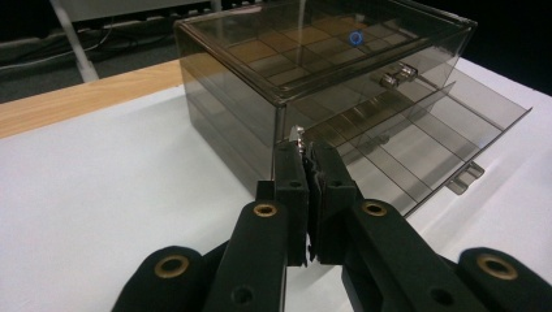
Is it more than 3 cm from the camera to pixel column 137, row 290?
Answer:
yes
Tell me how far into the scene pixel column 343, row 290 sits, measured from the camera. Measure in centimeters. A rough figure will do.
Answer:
19 cm from the camera.
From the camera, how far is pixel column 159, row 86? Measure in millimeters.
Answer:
About 363 mm from the camera.
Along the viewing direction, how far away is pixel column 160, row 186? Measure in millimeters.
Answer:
234 mm from the camera.
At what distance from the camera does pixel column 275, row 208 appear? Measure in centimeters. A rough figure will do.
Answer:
7 cm or so.
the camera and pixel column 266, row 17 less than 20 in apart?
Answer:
yes
